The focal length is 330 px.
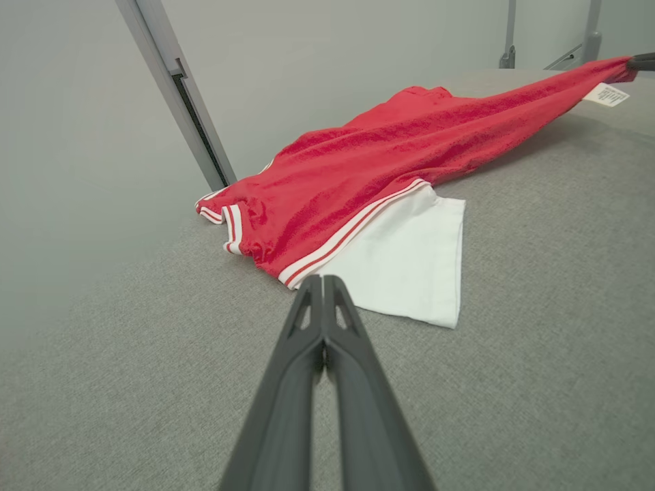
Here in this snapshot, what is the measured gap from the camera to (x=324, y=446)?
6.95 inches

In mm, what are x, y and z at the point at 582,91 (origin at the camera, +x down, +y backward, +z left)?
(-148, -312, -242)

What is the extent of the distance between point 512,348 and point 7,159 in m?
0.720

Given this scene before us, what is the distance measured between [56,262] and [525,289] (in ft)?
2.453

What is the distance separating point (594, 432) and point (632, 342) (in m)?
0.065

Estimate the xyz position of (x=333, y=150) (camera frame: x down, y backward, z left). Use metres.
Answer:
(-0.123, -0.439, -0.007)

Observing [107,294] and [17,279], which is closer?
[107,294]

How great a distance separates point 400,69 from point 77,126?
72.1cm

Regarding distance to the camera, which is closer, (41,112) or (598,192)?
(598,192)

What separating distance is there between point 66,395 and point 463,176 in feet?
1.271

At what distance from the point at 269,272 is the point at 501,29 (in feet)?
3.713

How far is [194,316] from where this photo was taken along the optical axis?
0.268m

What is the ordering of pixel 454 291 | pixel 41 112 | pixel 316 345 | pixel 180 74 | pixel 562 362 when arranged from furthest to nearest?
1. pixel 180 74
2. pixel 41 112
3. pixel 454 291
4. pixel 562 362
5. pixel 316 345

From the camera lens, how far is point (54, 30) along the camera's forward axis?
48.8 cm

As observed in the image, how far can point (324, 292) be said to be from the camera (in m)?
0.093

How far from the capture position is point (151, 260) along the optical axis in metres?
0.360

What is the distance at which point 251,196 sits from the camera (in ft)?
1.256

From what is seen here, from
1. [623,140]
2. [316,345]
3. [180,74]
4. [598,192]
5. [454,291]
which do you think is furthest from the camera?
[180,74]

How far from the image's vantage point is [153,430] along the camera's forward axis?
0.201 meters

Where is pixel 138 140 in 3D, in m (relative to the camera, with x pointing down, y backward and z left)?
(-0.193, -0.614, 0.347)

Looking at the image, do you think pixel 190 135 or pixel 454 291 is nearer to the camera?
pixel 454 291

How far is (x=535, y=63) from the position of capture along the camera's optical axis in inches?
46.18

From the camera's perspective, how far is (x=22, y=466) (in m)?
0.202
